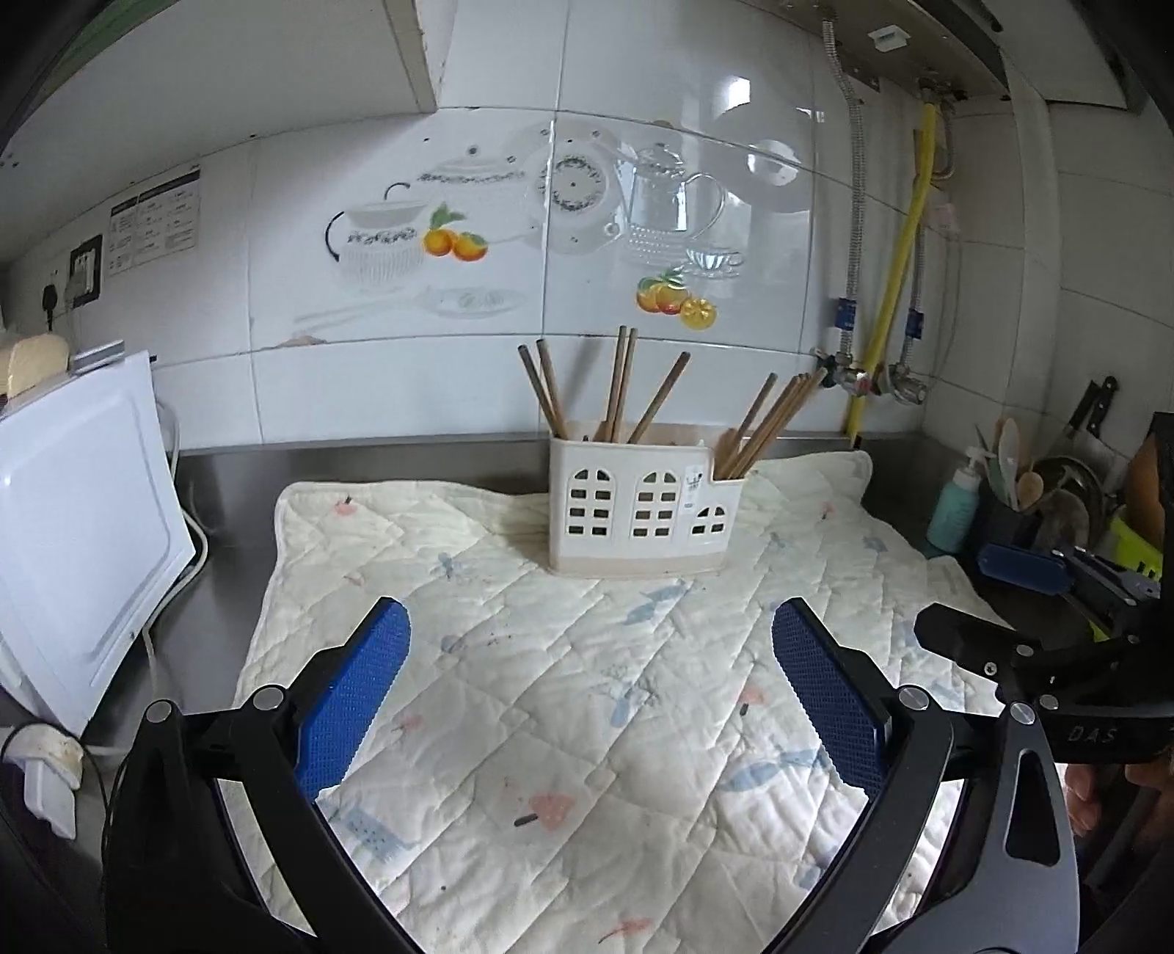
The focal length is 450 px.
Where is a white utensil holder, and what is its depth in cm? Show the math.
Position in the image: (633, 511)
Opposite edges: (549, 498), (738, 504)
Span in pixels = √((738 - 549)² + (504 - 498)²) = 189 px
Real span ≈ 18.8 cm
Depth = focal length · real span / span in pixels = 450 · 18.8 / 189 = 44.8 cm
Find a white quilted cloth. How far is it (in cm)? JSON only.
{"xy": [585, 763], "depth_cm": 25.0}
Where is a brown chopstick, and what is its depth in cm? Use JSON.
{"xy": [650, 415], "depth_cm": 38.7}
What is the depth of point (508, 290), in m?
0.427
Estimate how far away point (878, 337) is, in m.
0.520
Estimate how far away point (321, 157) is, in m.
0.313
